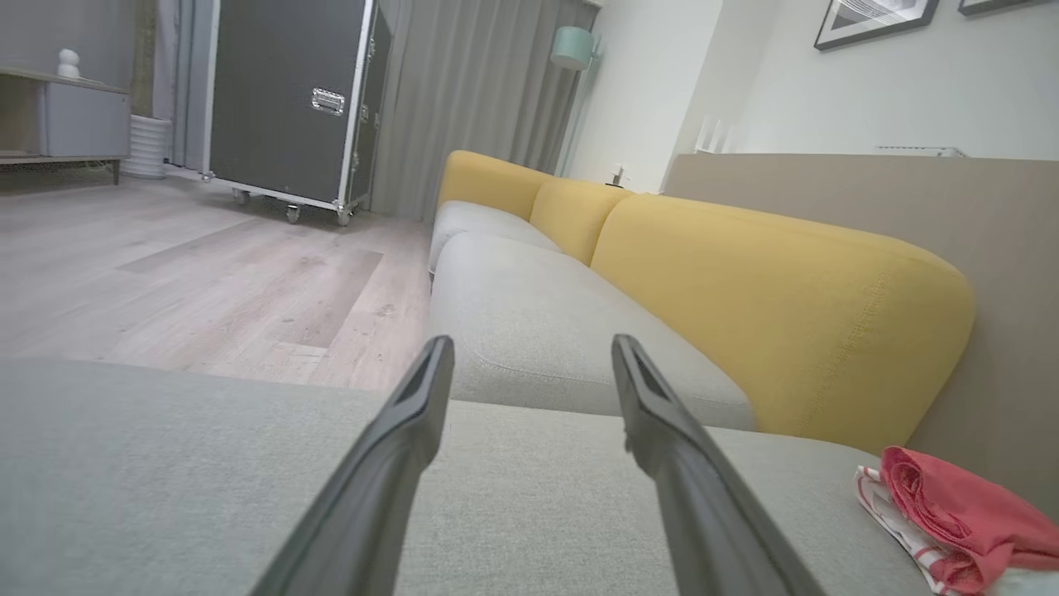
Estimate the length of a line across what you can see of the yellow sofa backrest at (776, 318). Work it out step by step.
True size ≈ 42.7 cm
Endpoints: (757, 419), (795, 219)
Size in the image = sqrt((795 - 757)^2 + (419 - 219)^2) = 204 px
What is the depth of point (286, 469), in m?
0.25
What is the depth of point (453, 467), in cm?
29.6
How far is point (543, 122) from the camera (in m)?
3.47
